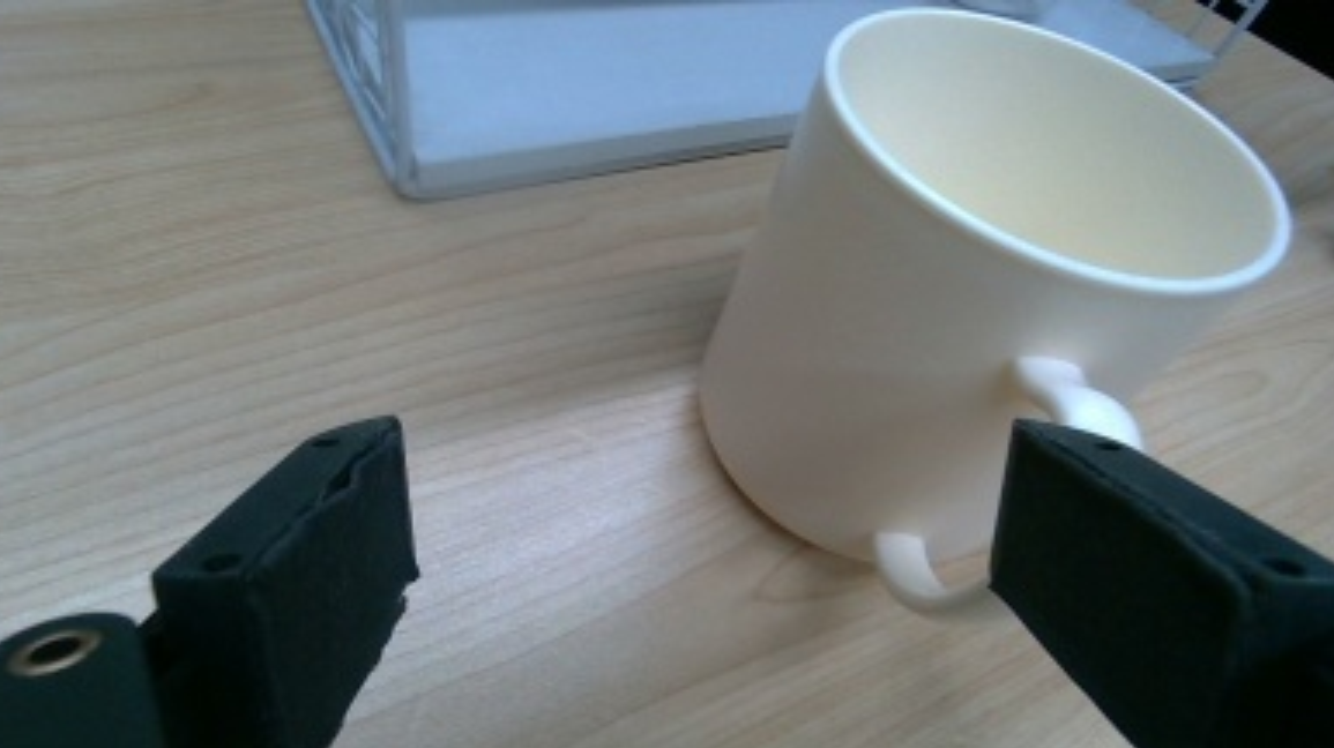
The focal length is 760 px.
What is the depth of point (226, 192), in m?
0.22
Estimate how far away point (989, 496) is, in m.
0.15
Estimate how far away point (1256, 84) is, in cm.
39.4
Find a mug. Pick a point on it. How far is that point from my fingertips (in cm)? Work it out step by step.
Where the fingertips would meet: at (691, 465), depth ≈ 11.4 cm
Mug: at (968, 296), depth ≈ 11.3 cm
Ahead = object depth − fingertip depth = 11.3 − 11.4 = -0.1 cm
Right of the fingertips ≈ 4.2 cm
Down from the fingertips ≈ -2.6 cm
Distance = √(ahead² + right² + down²) = √((-0.1)² + 4.2² + (-2.6)²) = 4.9 cm
